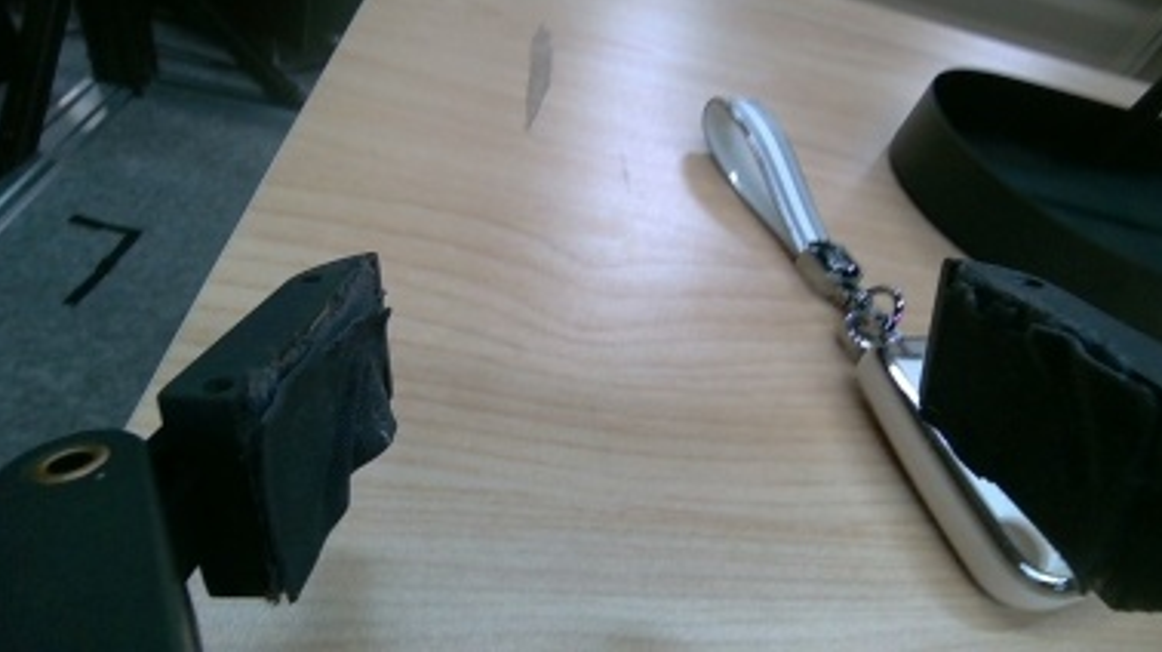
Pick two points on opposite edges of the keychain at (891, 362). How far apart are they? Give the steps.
Actual size ≈ 17.8 cm
Edges: (729, 99), (1043, 610)
Apparent size = √((1043 - 729)² + (610 - 99)²) = 600 px
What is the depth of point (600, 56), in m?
0.298
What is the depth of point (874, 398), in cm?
17.4
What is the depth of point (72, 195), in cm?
97.3
